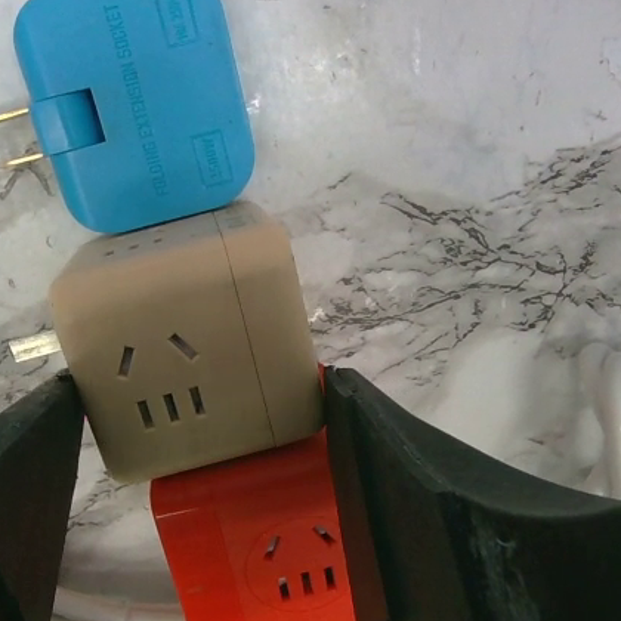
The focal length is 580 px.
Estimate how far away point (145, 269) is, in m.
0.130
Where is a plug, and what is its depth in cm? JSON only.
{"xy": [181, 318], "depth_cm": 13.1}
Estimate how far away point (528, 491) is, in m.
0.070
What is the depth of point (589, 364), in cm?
20.9
